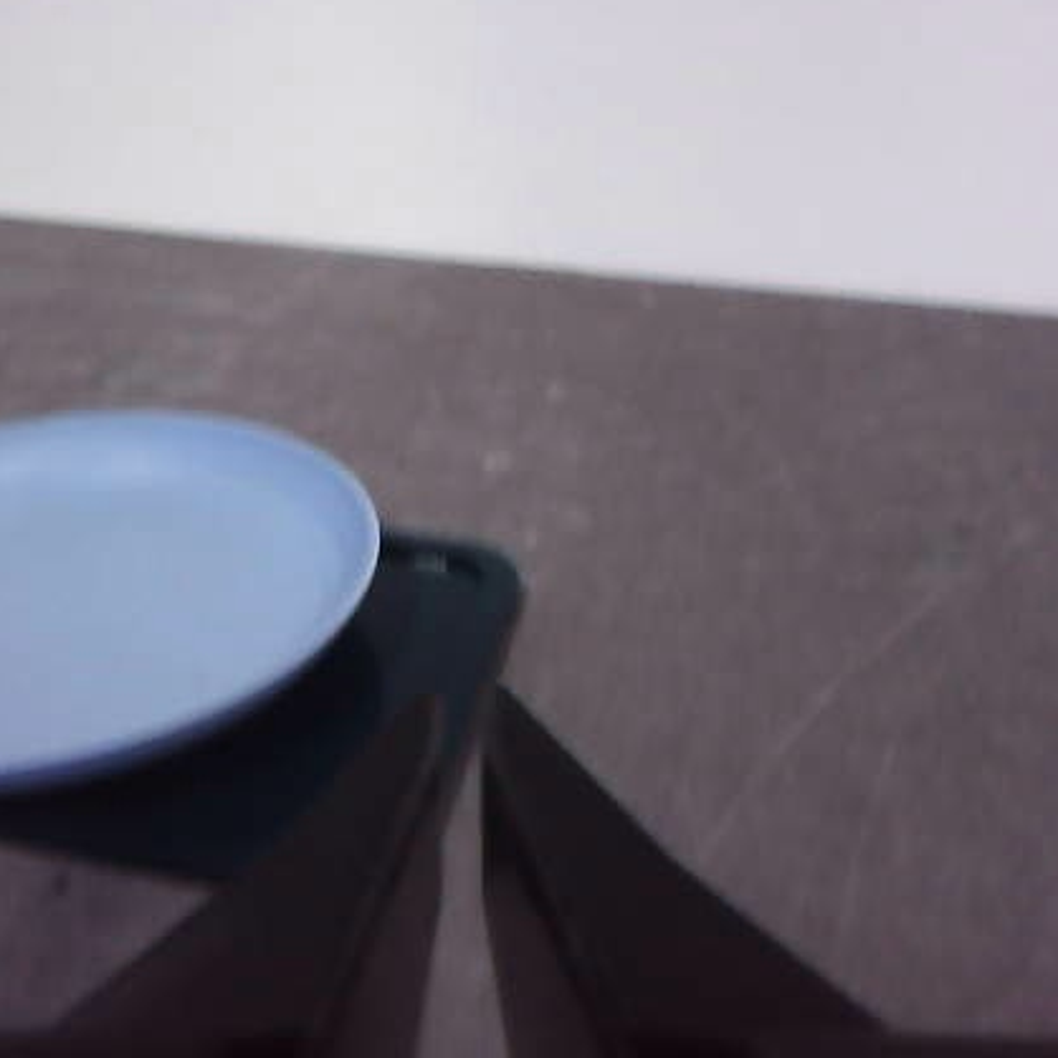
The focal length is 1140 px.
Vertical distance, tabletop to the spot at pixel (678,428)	0 centimeters
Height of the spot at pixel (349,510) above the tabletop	3 centimeters
